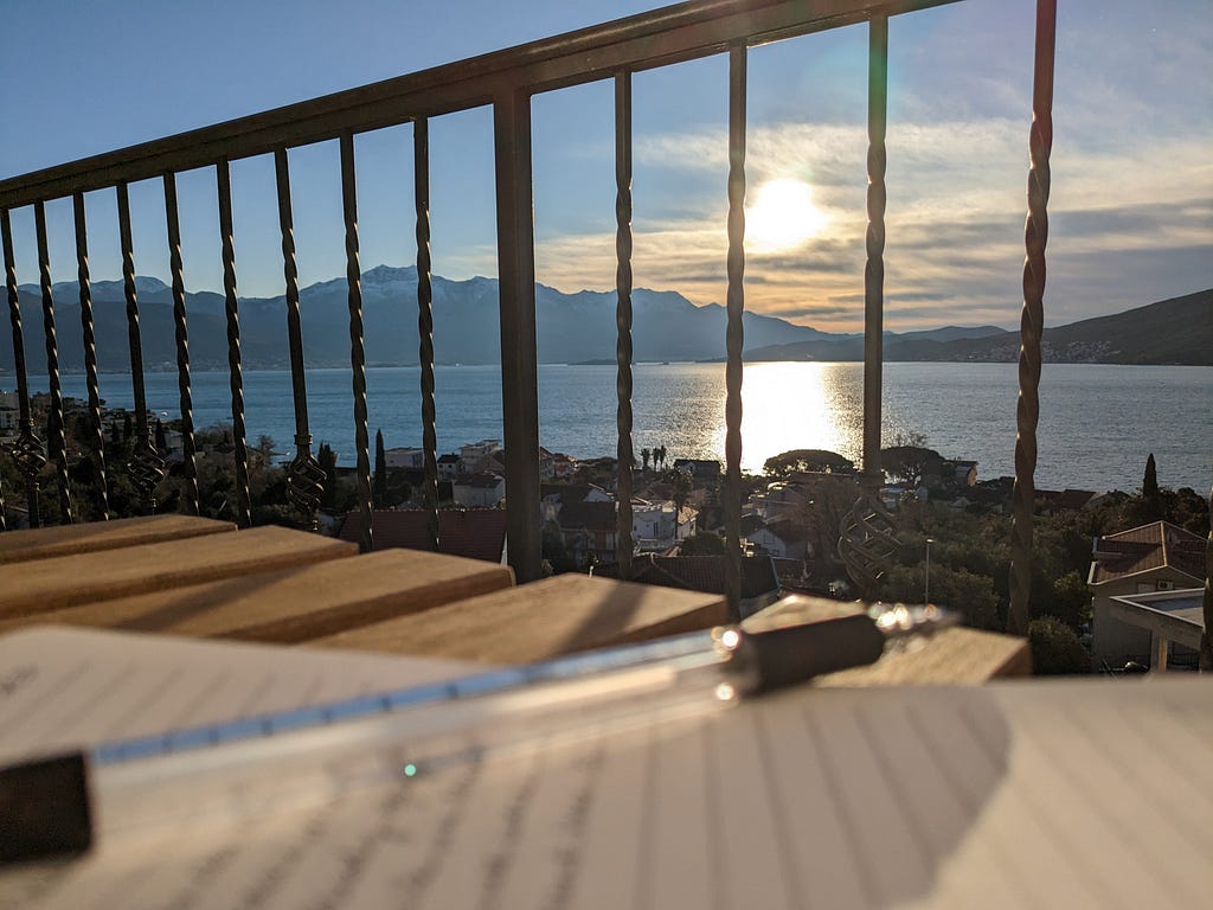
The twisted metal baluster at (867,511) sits ninety-eight centimetres from the camera.
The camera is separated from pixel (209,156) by one hundred forty-one centimetres.
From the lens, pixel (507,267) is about one hundred twenty centimetres away.
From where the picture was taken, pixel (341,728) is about forty-six centimetres away.
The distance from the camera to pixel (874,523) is ninety-seven centimetres.
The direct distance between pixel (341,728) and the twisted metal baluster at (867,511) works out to sixty-four centimetres.
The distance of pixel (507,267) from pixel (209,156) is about fifty-two centimetres.
